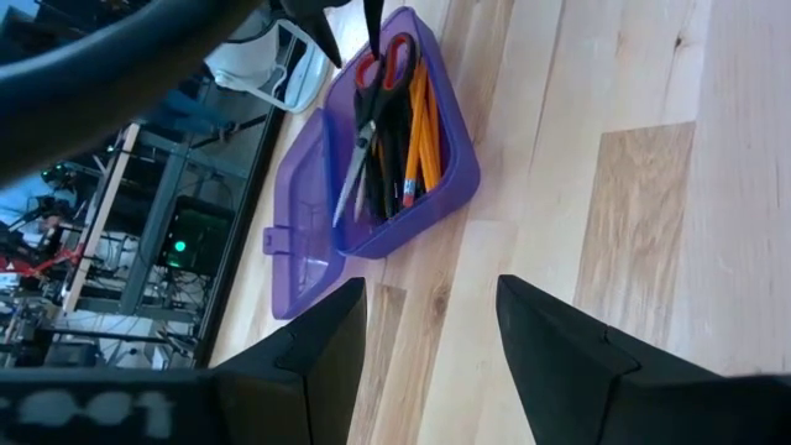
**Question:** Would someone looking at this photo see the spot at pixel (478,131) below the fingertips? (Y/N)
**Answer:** N

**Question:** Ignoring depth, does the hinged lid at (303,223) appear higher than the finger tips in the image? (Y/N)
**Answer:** Y

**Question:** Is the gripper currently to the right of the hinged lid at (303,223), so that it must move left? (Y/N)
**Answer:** Y

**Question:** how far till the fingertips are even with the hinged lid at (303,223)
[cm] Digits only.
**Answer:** 35.7

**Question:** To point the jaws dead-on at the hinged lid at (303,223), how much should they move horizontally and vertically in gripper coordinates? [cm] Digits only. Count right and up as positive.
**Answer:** [-12.5, -10.6]

